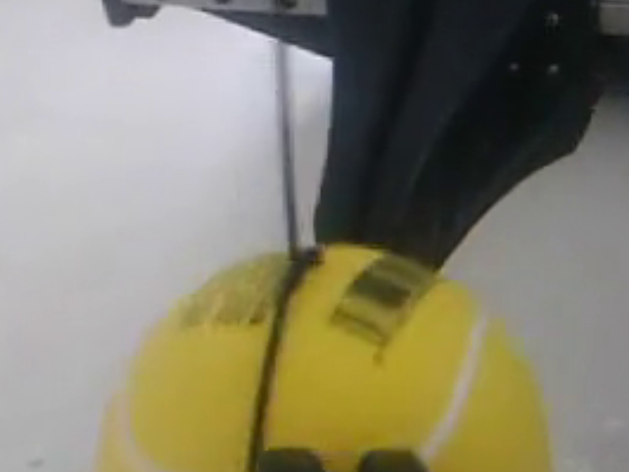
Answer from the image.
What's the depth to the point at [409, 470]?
about 103 mm
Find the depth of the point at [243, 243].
about 515 mm
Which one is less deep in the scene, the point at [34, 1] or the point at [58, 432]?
the point at [58, 432]
